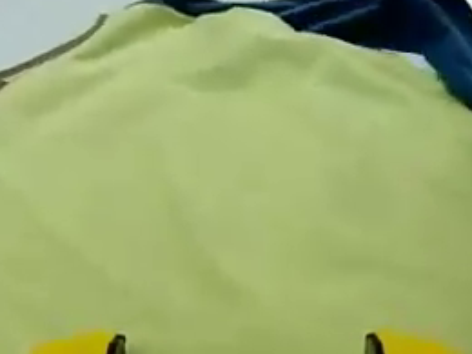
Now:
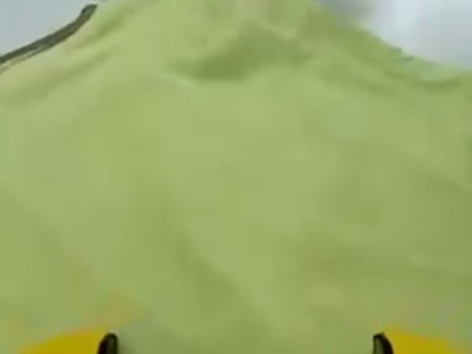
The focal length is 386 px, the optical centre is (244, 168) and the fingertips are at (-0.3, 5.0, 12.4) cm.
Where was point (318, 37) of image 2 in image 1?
[322, 45]
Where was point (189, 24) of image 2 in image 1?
[196, 36]
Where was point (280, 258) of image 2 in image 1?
[285, 261]
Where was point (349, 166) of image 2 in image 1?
[352, 169]
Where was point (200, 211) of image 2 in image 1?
[209, 217]
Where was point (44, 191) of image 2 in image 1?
[60, 199]
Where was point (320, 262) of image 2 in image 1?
[323, 264]
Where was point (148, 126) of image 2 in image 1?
[159, 135]
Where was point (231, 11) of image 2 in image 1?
[236, 23]
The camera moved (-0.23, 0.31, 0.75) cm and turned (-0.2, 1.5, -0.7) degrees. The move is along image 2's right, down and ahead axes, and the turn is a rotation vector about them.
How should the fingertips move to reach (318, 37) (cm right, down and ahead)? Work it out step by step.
In image 1: (322, 45)
Lens distortion: small
With the camera's turn undone = (322, 45) rotated by (0.2, -1.5, 0.7) degrees = (313, 45)
Disparity in y = 45 - 37 = 8 px, too small to triangulate
Depth ≈ 26.4 cm
Right of the camera ≈ 5.4 cm
Down from the camera ≈ -9.5 cm
From the fingertips = (right, down, depth) - fingertips = (5.4, -9.5, 26.4) - (-0.3, 5.0, 12.4) = (5.7, -14.5, 14.0) cm
Between the fingers? no
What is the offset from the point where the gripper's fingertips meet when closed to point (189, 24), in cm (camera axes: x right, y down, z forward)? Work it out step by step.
In image 1: (196, 36)
Lens distortion: small
With the camera's turn undone = (196, 36) rotated by (0.2, -1.5, 0.7) degrees = (187, 33)
Disparity in y = 33 - 24 = 9 px, too small to triangulate
Depth ≈ 26.4 cm
Right of the camera ≈ -4.0 cm
Down from the camera ≈ -10.4 cm
From the fingertips = (right, down, depth) - fingertips = (-4.0, -10.4, 26.4) - (-0.3, 5.0, 12.4) = (-3.7, -15.4, 14.0) cm
Between the fingers? no
